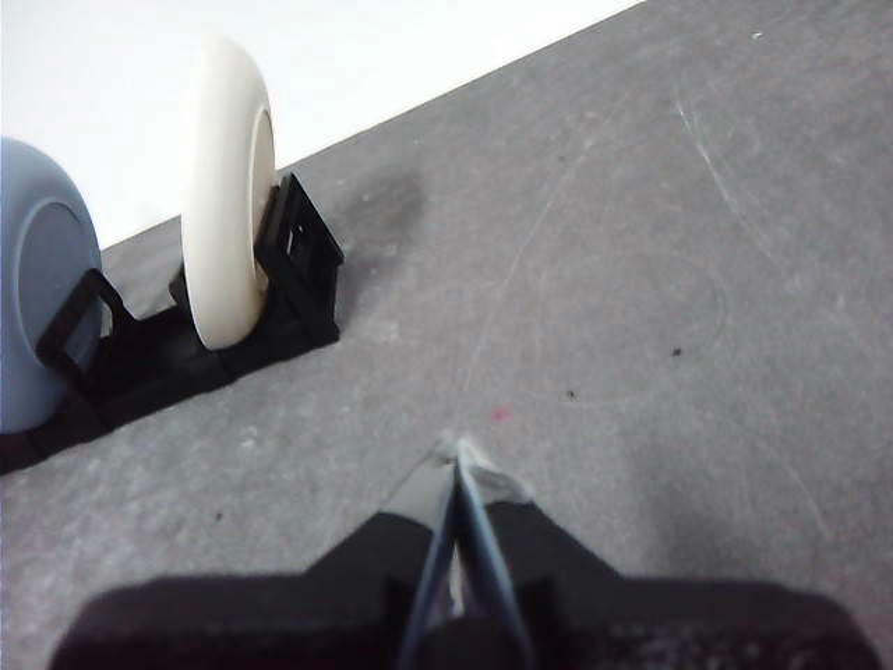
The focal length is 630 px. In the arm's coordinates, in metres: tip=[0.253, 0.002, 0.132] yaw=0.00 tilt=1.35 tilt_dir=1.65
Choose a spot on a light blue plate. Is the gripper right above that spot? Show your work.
Light blue plate: at (48, 237)
Where the gripper would land: below the picture
Gap right in the picture ≈ -0.287 m
Gap up in the picture ≈ 0.290 m
Picture right, in the arm's axes = (cos(yaw), sin(yaw)) = (cos(0.00), sin(0.00)) = (1.000, 0.000)
Picture up, in the arm's axes = (-sin(yaw), cos(yaw)) = (0.000, 1.000)
Move = gap right × picture right + gap up × picture up = -0.287 × (1.000, 0.000) + 0.290 × (0.000, 1.000) = (-0.287, 0.290) m
Target = tip + move = (0.253, 0.002) + (-0.287, 0.290) = (-0.034, 0.292) m
Distance to move = √((-0.287)² + 0.290²) = 0.408 m
Lined up (within 0.02 m)? 0.408 ≥ 0.02, so no
